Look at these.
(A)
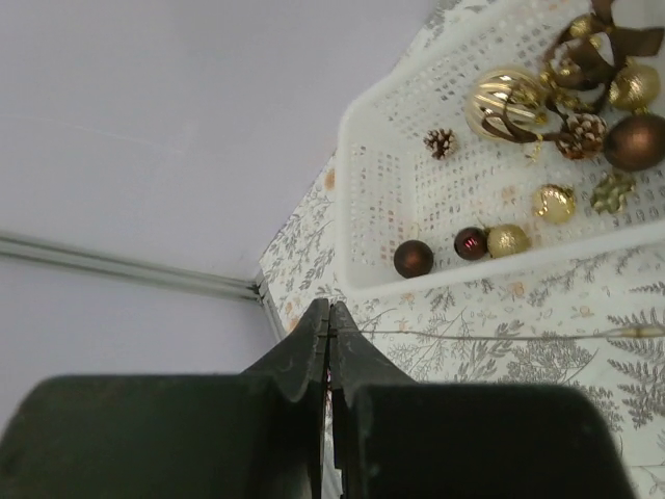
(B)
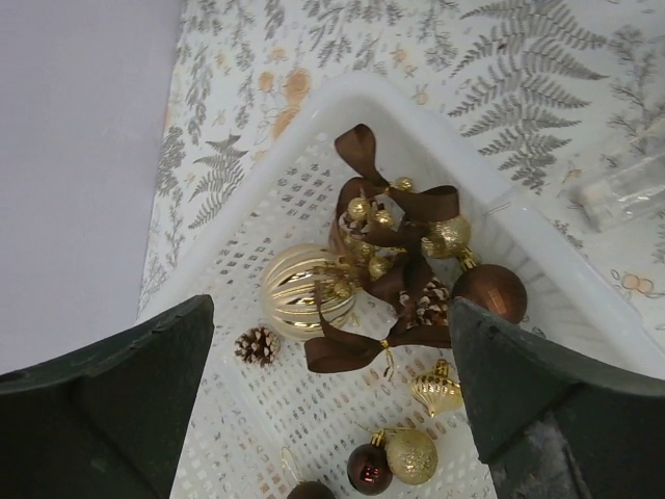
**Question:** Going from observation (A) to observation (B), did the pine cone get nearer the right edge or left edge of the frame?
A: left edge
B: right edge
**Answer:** A

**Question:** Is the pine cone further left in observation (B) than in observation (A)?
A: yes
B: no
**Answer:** A

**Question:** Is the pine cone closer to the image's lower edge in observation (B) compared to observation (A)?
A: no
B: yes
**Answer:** B

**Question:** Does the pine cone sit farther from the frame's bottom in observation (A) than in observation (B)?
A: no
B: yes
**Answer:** B

